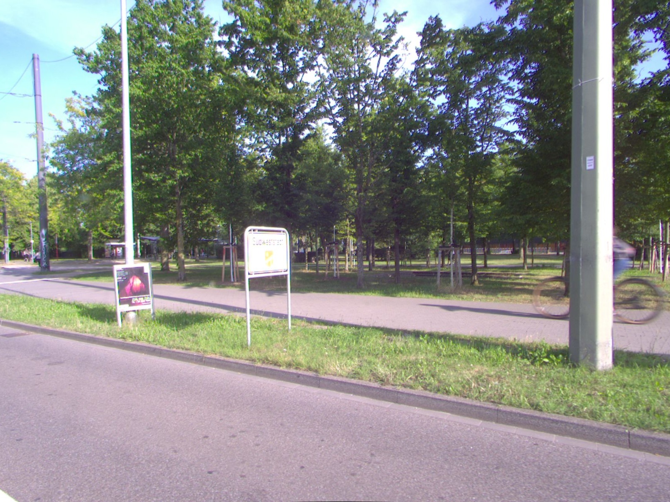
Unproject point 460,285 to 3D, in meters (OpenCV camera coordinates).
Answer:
(4.33, 1.15, 14.07)

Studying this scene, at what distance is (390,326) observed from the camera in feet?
23.9

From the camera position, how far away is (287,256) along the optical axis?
6935mm

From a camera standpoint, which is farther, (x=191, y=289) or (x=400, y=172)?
(x=400, y=172)

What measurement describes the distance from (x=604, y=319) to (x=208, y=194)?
16.7 meters

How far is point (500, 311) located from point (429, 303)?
172cm

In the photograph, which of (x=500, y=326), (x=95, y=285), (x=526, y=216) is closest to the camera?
(x=500, y=326)

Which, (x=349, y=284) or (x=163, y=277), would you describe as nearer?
(x=349, y=284)

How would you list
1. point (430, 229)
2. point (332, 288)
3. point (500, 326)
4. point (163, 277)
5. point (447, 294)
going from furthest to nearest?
1. point (430, 229)
2. point (163, 277)
3. point (332, 288)
4. point (447, 294)
5. point (500, 326)

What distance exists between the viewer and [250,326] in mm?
7407

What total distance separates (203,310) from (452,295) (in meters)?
6.23

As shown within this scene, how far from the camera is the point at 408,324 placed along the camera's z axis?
710 centimetres

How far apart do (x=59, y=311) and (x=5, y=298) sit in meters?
4.53

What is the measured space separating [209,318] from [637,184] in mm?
9302

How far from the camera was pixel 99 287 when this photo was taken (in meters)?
15.3

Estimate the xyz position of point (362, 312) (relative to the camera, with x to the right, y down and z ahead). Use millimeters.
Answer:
(583, 1257, 8727)

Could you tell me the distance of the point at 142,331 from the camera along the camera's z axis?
7.34m

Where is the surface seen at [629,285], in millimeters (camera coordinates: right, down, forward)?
(4848, 549, 6720)

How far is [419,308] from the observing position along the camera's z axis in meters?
8.92

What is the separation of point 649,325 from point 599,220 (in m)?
3.35

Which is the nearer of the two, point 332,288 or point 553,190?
point 553,190

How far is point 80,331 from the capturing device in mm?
7947

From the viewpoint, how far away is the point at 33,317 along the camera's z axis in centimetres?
950
